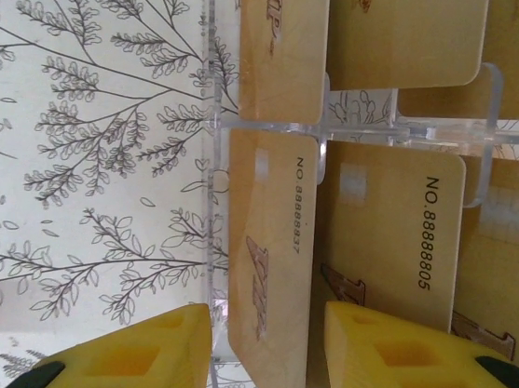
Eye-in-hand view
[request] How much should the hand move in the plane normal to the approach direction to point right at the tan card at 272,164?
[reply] Move 0.2 centimetres right and 3.3 centimetres up.
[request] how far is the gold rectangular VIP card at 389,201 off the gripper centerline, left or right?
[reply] Estimate: 2.7 centimetres right.
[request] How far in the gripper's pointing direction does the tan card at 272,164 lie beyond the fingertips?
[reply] The tan card at 272,164 is 2.5 centimetres ahead.
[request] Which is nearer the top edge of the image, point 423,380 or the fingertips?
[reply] The fingertips are nearer the top of the image than point 423,380.
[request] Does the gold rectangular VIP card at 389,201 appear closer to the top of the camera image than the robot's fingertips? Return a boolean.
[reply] True.
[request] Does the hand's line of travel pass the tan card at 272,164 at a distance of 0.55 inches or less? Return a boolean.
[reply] false
